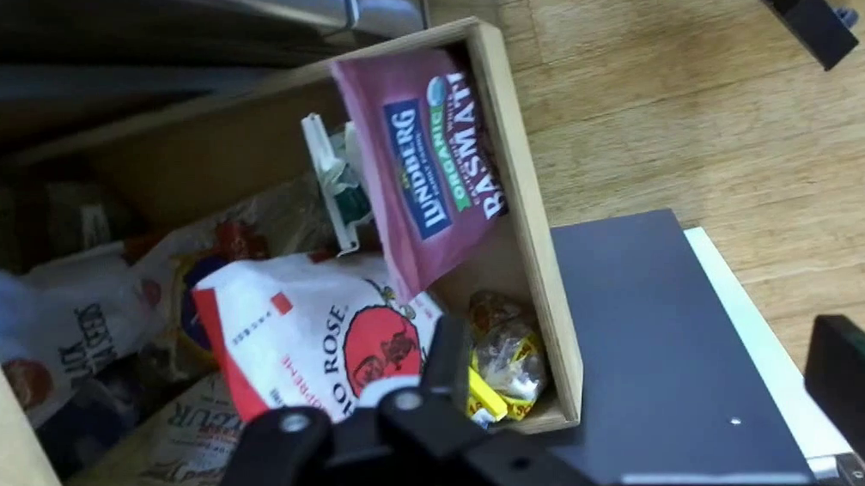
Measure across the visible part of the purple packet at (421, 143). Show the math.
Actual size ≈ 14.2 cm
Edges: (396, 54), (456, 264)
Size in pixels = √((456 - 396)² + (264 - 54)²) = 218 px
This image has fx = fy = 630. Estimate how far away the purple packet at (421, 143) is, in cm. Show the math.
Distance = focal length × actual size / size in pixels = 630 × 14.2 / 218 = 41.0 cm
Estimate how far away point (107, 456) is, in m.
0.52
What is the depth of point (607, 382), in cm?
63.0
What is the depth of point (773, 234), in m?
1.30
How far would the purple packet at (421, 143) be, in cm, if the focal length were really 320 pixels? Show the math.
Distance = focal length × actual size / size in pixels = 320 × 14.2 / 218 = 20.8 cm
